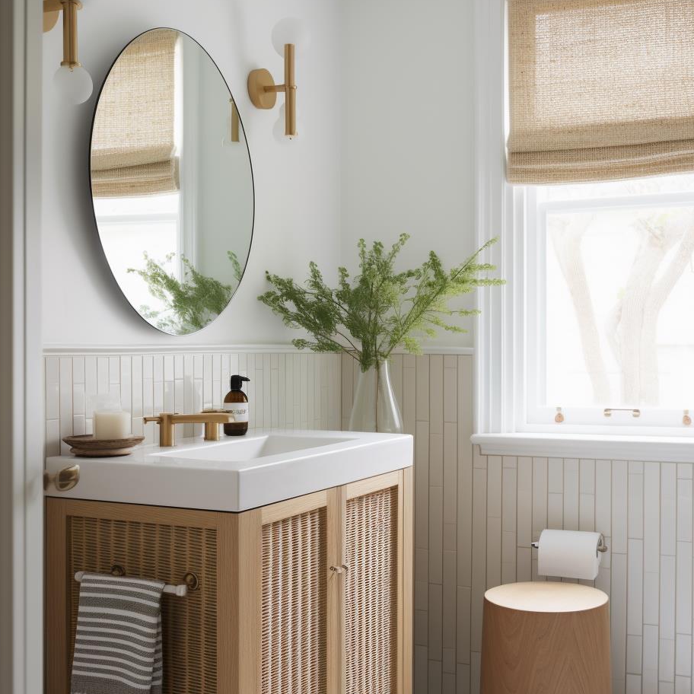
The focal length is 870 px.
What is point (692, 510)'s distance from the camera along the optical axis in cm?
258

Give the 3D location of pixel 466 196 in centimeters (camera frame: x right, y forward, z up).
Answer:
(39, 287, 50)

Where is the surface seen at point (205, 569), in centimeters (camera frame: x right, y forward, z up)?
(-25, 154, -40)

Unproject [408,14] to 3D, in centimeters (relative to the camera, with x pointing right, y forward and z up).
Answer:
(21, 296, 113)

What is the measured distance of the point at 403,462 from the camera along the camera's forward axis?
223 cm

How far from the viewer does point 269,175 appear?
2584 millimetres

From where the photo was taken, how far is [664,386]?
8.92ft

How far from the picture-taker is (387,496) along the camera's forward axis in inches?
85.3

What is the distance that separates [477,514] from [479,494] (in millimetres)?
66

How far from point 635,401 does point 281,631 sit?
1.54 metres

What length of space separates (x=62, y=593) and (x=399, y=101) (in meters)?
2.00

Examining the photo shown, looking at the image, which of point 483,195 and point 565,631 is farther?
point 483,195

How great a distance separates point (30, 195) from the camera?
1215 mm

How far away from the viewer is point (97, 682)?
155cm

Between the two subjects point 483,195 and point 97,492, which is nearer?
point 97,492

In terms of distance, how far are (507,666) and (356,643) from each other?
1.72 feet

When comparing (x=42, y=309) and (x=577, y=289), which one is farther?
(x=577, y=289)

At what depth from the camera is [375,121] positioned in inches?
119

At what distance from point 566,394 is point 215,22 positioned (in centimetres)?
157

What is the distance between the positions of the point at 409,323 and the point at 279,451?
61 centimetres

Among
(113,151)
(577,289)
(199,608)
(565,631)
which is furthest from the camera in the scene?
(577,289)

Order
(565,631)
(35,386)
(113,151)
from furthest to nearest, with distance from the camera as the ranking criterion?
1. (565,631)
2. (113,151)
3. (35,386)

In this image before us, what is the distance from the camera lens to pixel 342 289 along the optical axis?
8.72 feet
